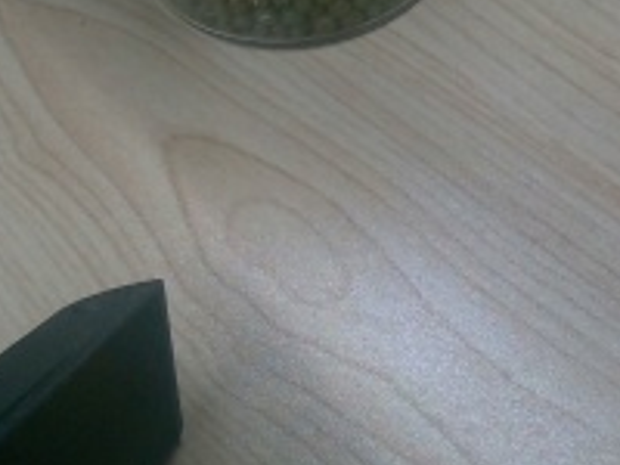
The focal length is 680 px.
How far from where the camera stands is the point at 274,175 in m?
0.110

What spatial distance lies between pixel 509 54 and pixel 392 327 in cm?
5.4

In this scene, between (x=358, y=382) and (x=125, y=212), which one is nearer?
(x=358, y=382)

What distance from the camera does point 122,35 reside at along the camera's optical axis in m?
0.131

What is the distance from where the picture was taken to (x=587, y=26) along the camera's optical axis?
0.377 ft

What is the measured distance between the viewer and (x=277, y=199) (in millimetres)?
108

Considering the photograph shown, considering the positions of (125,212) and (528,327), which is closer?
(528,327)

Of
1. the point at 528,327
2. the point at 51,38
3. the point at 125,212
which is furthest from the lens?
the point at 51,38

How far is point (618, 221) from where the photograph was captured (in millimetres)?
95

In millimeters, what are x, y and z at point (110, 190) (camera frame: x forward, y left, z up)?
(114, 31, 6)

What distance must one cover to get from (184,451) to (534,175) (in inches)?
2.53

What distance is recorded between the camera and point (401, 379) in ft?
0.295

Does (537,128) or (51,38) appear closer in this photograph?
(537,128)

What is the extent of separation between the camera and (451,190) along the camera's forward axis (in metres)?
0.103

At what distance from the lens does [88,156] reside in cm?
11.9

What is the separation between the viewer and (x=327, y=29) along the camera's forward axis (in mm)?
120

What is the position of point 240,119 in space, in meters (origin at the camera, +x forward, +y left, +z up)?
(0.117, 0.011, 0.019)

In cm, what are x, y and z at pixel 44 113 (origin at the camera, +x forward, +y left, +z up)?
(12.5, 4.4, 2.0)

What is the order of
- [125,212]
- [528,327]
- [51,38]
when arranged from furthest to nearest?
[51,38] > [125,212] > [528,327]

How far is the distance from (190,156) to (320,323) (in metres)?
0.037

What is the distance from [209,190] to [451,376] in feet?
0.158

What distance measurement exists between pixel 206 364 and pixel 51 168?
0.045 metres

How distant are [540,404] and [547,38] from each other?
66 mm
